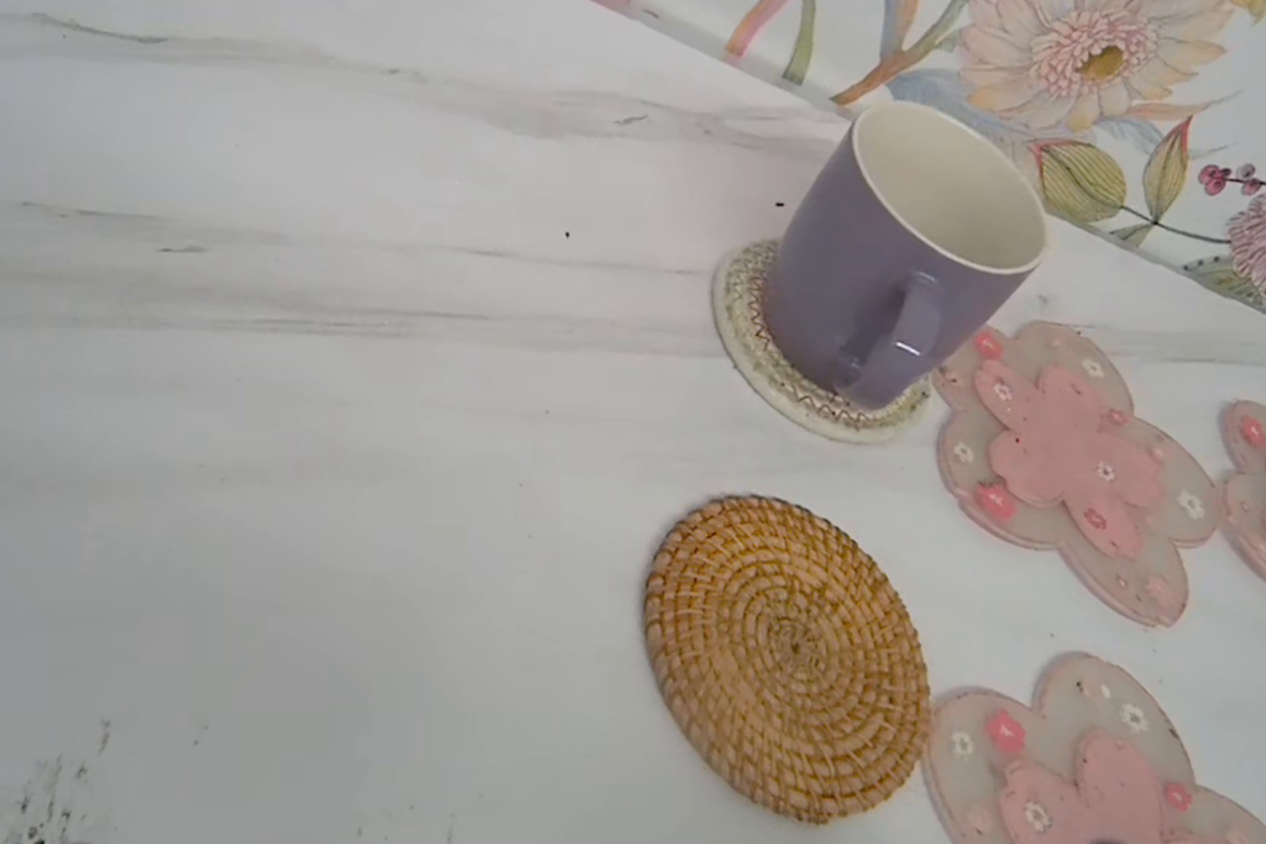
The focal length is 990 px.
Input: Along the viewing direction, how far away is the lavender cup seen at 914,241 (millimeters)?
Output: 348 mm
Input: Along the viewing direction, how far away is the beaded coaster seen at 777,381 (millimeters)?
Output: 412 mm
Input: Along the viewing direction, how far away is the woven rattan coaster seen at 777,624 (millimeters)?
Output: 342 mm
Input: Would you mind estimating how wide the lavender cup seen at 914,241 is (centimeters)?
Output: 8.1 cm
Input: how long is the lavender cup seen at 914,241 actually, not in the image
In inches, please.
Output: 4.6 in
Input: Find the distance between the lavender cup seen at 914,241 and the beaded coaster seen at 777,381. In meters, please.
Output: 0.088 m
